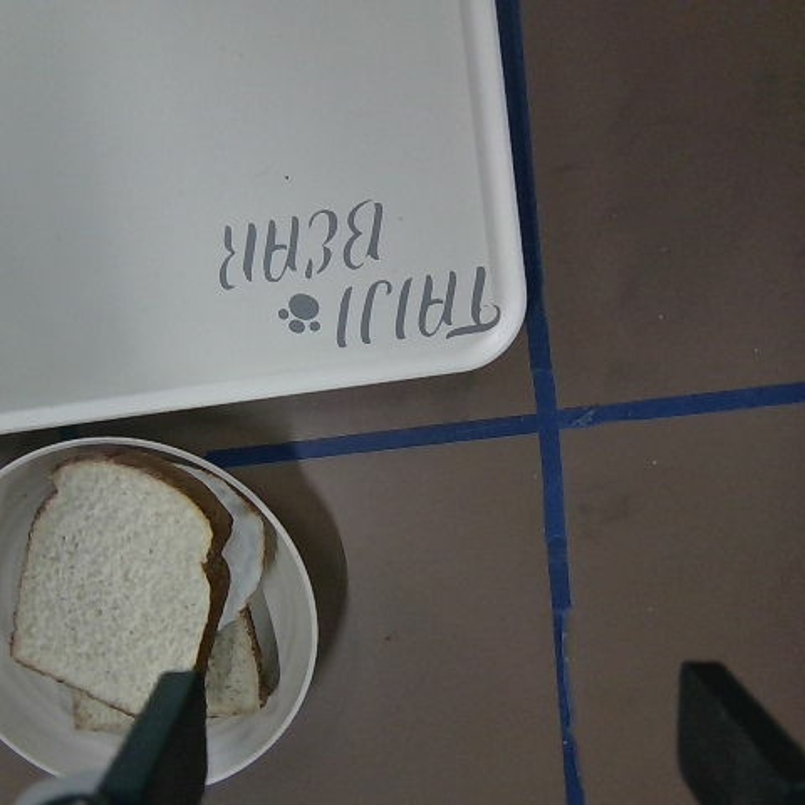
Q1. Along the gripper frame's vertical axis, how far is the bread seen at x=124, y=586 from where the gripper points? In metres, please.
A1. 0.052 m down

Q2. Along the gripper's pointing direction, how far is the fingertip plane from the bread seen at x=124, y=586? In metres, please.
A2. About 0.218 m

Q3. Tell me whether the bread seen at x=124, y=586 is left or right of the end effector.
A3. Left

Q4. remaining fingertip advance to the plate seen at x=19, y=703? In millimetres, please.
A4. About 257 mm

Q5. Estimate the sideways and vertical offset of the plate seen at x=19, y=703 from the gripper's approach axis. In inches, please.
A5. 8.3 in left, 5.2 in down

